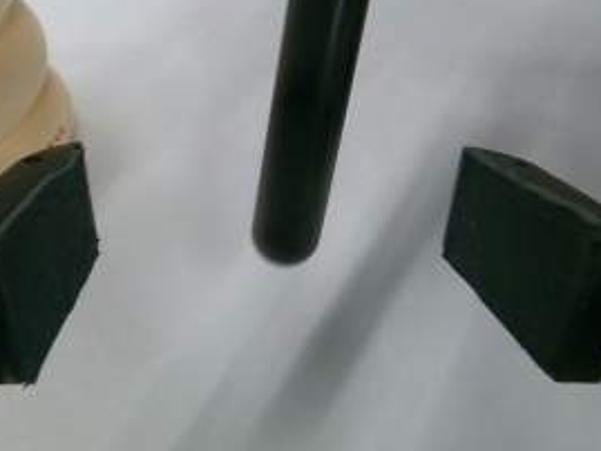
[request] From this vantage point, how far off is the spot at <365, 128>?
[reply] The spot at <365, 128> sits about 235 mm away.
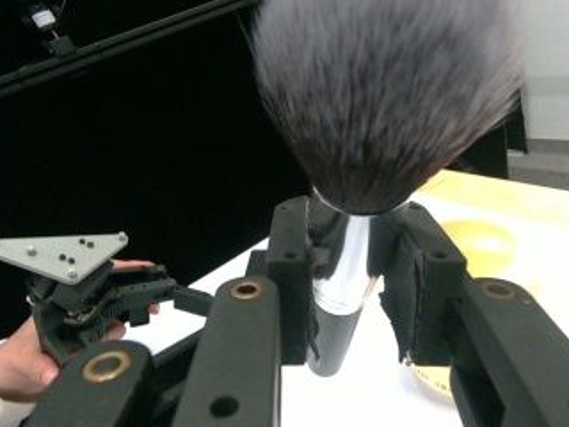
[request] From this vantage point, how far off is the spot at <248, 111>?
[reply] The spot at <248, 111> sits about 1207 mm away.
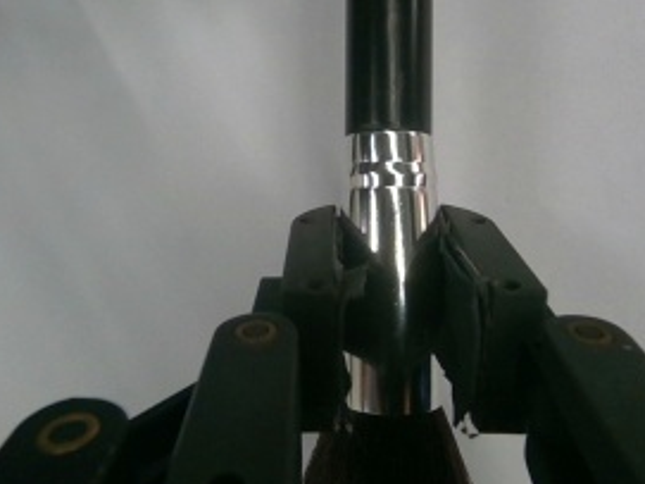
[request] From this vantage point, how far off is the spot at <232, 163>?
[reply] The spot at <232, 163> sits about 156 mm away.
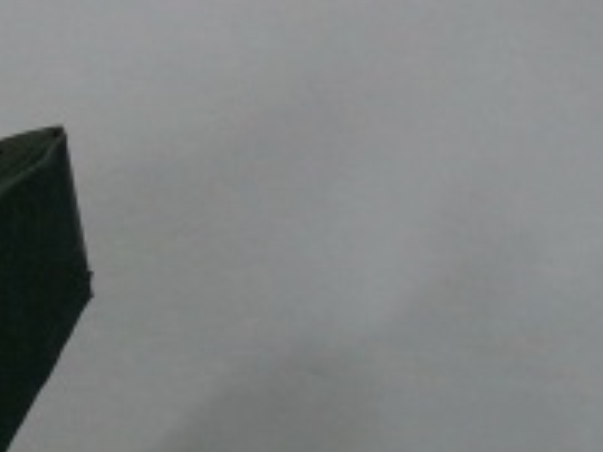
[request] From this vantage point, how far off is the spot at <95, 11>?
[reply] The spot at <95, 11> sits about 197 mm away.
